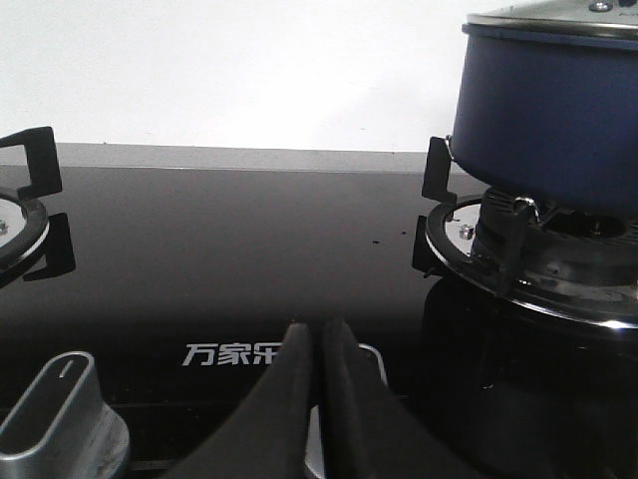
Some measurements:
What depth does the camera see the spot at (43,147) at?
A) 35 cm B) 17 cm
A
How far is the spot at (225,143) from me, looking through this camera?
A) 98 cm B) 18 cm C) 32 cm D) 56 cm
D
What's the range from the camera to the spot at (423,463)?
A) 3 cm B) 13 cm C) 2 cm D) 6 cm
D
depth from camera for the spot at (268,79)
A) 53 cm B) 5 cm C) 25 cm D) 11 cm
A
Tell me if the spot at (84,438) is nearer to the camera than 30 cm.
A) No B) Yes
B
